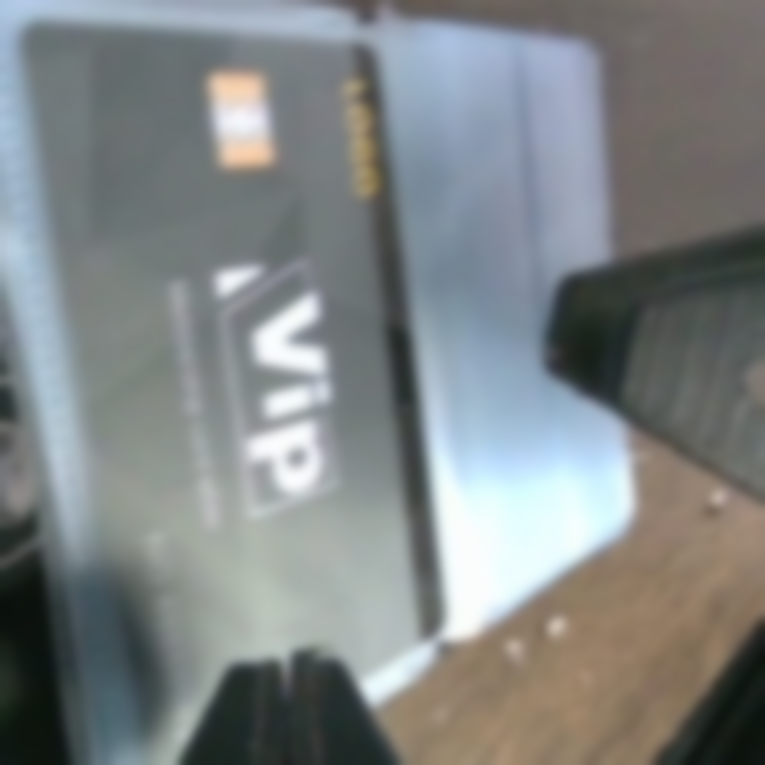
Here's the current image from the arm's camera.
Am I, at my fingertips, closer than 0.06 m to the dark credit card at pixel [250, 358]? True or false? True.
